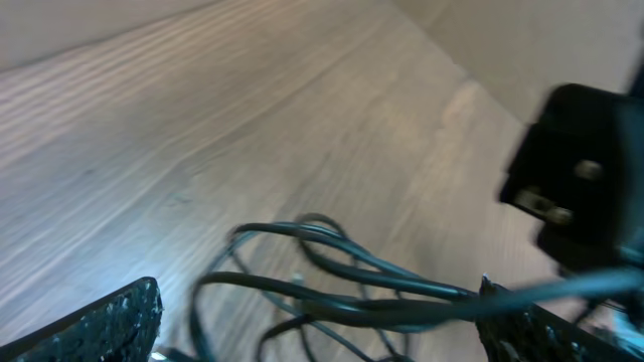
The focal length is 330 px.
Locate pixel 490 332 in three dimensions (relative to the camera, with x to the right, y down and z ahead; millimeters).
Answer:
(46, 41, 89)

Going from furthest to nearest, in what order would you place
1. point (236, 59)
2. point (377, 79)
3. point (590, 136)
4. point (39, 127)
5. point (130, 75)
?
1. point (377, 79)
2. point (236, 59)
3. point (130, 75)
4. point (39, 127)
5. point (590, 136)

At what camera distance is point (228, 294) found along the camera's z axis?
280 millimetres

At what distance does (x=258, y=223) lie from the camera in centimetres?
32.3

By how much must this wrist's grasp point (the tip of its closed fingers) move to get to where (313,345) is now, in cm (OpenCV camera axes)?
(-0.8, 11.3, 19.7)

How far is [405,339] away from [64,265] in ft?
1.017

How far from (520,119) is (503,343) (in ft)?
2.707

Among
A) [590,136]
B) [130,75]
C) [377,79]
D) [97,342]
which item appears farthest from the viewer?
[377,79]

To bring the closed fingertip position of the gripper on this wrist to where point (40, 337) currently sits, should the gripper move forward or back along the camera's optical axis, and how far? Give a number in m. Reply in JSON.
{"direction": "back", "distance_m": 0.036}

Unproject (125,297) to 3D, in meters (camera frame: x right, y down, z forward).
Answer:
(-0.047, 0.028, 0.077)

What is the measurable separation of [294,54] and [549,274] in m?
0.530

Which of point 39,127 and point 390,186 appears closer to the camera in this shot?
point 39,127

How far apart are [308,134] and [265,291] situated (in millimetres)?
203

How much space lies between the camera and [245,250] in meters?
0.304

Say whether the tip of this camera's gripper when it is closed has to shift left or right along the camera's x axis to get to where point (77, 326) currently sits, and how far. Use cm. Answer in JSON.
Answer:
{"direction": "left", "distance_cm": 4.7}

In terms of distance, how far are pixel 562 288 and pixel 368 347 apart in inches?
10.74

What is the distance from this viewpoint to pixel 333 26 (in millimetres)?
568

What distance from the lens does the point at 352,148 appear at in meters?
0.442

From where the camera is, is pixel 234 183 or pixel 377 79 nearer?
pixel 234 183

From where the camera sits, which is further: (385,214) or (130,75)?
(385,214)

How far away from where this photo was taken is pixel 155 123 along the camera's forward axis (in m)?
0.323

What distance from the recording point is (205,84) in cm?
37.5

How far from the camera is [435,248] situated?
425 millimetres

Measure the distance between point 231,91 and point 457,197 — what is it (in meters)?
0.360

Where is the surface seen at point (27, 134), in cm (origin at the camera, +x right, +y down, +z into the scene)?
(-24.1, -3.9, 26.4)

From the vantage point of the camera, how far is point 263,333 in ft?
0.909

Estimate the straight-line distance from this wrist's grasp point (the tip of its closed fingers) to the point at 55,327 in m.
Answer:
0.061
